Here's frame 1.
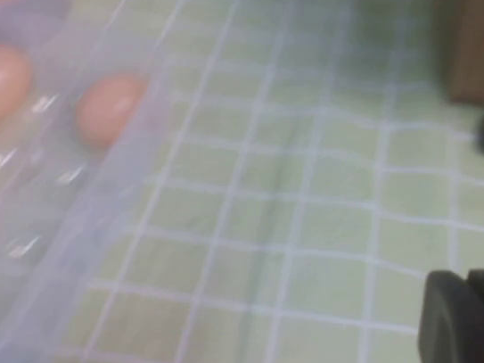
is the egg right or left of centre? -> left
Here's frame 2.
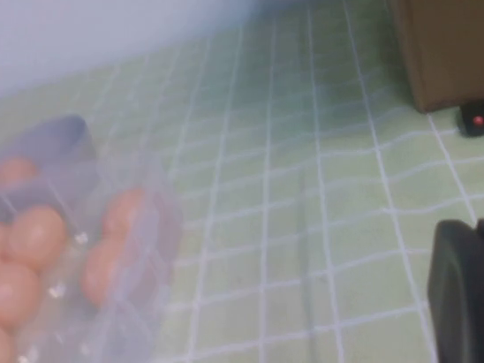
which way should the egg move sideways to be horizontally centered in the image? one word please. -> right
